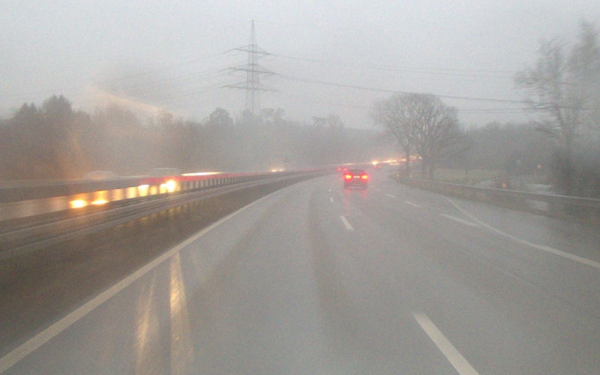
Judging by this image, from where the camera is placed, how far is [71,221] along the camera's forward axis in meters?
12.9

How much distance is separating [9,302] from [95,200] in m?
5.83

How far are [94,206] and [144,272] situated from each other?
356 centimetres

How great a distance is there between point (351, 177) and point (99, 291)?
5229cm

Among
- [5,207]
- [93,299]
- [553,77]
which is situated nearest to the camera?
[93,299]

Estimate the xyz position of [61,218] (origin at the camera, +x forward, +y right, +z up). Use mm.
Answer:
(11931, -3687, -452)

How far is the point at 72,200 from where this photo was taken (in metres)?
12.9

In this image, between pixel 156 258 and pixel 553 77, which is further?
pixel 553 77

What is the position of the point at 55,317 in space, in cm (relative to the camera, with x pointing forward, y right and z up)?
(774, -245, -124)

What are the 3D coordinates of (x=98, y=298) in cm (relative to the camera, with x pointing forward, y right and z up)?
(899, -234, -123)

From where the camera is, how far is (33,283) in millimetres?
9639

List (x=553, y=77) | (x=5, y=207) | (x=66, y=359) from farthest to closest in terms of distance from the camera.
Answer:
1. (x=553, y=77)
2. (x=5, y=207)
3. (x=66, y=359)

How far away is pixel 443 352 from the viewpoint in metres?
6.59

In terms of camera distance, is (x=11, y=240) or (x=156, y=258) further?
(x=156, y=258)

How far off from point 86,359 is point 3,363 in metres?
0.62

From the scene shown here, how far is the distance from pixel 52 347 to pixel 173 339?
1.03 metres

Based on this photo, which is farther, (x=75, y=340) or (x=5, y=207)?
(x=5, y=207)

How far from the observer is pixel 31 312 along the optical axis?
790 centimetres

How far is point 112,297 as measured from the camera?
30.2 ft

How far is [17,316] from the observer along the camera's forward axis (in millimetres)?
7868

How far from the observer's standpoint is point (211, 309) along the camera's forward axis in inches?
329

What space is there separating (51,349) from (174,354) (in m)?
1.16

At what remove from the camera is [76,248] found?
1296 centimetres
